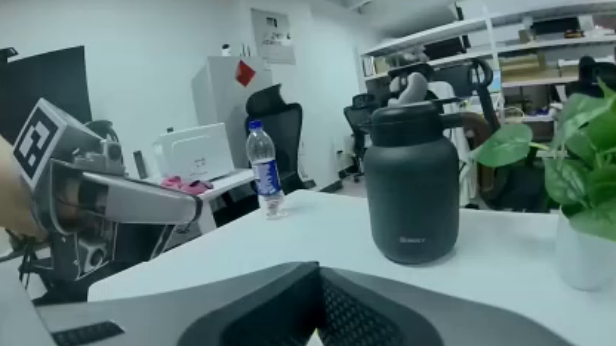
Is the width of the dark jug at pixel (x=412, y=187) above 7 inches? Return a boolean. False
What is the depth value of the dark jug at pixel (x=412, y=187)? Approximately 259 millimeters
